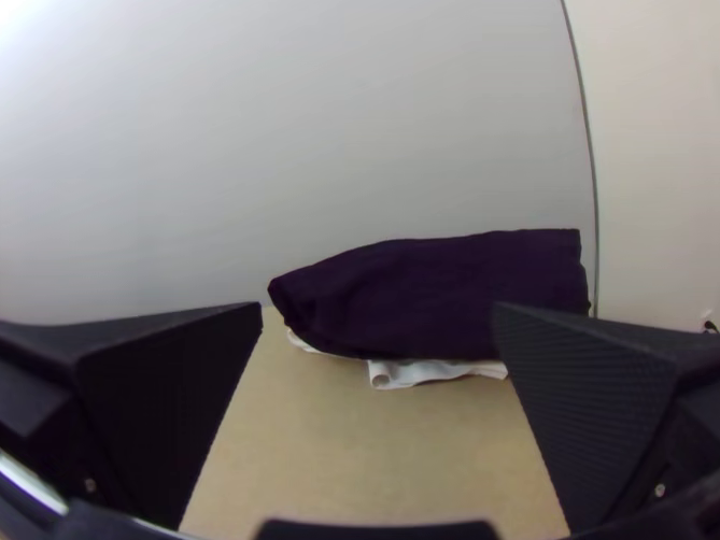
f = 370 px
Prompt: Of pixel <336, 65> and pixel <293, 494>, which is a longer way from the camera?
Response: pixel <336, 65>

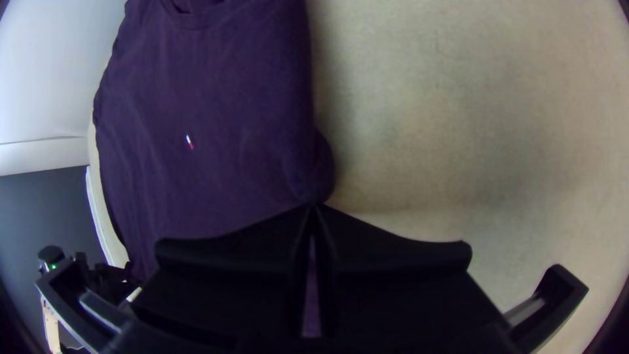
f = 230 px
Prompt: Of pixel <484, 157> and pixel <161, 54>, which is a longer way from the camera?
Response: pixel <161, 54>

